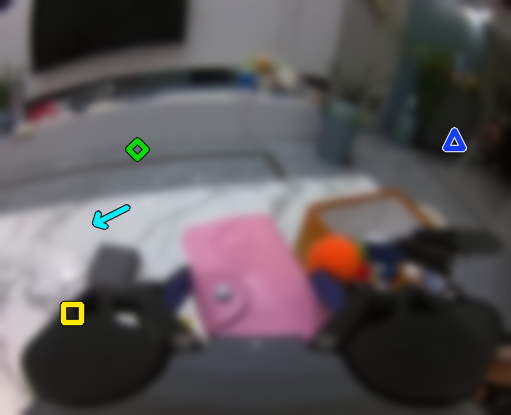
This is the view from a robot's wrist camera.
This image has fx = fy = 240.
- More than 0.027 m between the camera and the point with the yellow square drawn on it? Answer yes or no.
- yes
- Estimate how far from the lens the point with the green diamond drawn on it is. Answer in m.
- approx. 1.40 m
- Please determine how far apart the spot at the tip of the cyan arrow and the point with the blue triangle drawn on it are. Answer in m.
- approx. 3.32 m
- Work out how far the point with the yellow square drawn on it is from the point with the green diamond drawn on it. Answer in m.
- approx. 1.59 m
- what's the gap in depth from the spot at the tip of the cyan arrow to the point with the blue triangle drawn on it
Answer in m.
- approx. 1.66 m
